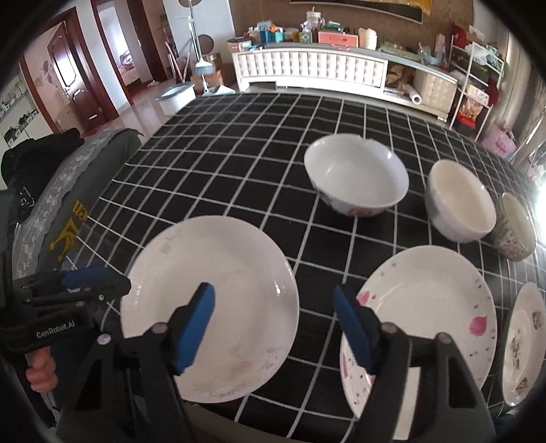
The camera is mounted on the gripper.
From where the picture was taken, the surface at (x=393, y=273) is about 7in away.
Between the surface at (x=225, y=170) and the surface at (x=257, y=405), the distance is 12in.
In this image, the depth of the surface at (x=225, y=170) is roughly 12in.
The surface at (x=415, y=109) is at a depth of 46in.
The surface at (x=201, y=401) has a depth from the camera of 5in.
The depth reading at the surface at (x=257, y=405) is 5in.
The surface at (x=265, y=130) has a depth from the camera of 13in.
